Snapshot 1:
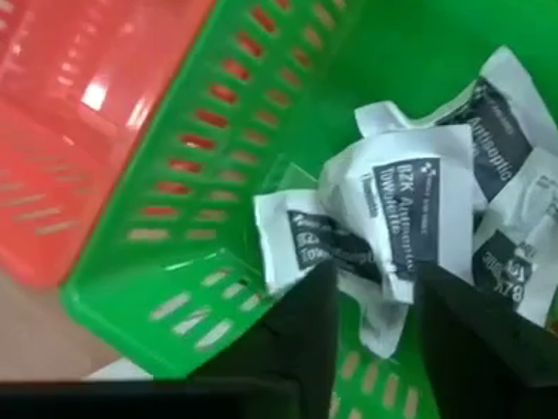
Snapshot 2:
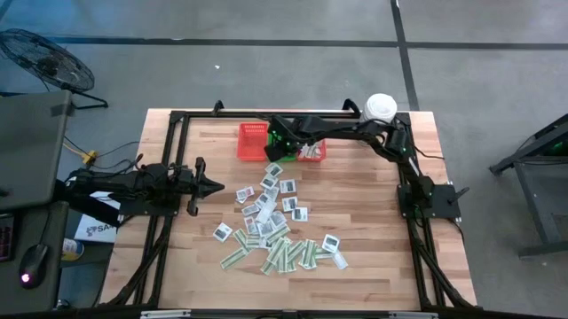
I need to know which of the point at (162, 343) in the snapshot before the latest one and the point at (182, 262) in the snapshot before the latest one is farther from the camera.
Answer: point at (182, 262) in the snapshot before the latest one
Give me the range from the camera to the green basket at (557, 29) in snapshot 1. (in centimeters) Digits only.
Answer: 12.8
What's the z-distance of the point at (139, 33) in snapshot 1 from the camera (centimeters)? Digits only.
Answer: 16.9
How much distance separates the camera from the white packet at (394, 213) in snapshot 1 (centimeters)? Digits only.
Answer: 12.2
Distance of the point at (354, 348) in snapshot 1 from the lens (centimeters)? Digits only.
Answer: 14.2
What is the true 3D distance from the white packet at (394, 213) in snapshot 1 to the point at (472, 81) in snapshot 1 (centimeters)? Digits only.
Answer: 5.1
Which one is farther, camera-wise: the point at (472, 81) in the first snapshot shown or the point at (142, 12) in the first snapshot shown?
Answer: point at (142, 12) in the first snapshot shown
